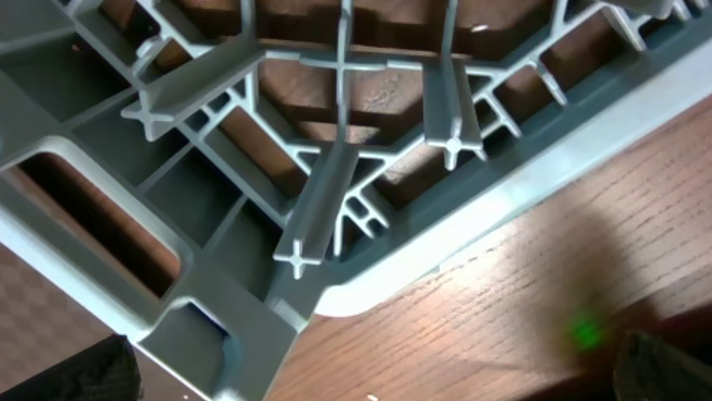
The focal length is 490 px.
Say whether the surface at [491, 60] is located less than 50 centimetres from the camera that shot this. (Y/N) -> Y
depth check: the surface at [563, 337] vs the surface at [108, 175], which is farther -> The surface at [563, 337]
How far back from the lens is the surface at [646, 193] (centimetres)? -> Roughly 21.1 centimetres
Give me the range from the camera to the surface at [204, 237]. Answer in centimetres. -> Roughly 18.4 centimetres
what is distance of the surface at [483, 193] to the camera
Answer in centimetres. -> Roughly 18.6 centimetres
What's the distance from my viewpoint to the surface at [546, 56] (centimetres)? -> Roughly 18.6 centimetres
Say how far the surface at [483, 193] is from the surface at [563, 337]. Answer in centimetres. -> Roughly 11.8 centimetres
